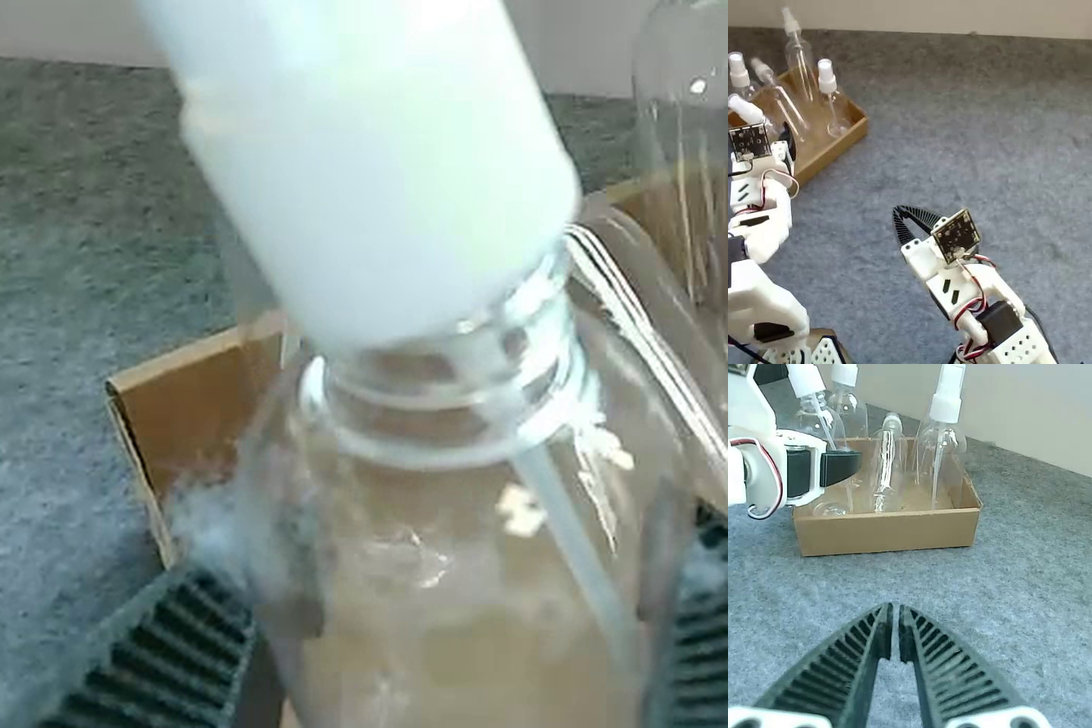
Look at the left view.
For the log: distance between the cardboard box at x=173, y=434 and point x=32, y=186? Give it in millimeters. ~175 millimeters.
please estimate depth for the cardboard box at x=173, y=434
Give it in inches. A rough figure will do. ~7 inches.
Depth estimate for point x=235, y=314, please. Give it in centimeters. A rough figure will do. ~26 centimeters.
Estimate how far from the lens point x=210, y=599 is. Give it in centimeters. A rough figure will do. ~10 centimeters.
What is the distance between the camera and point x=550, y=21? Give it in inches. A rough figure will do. ~13 inches.
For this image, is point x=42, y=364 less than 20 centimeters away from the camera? No.
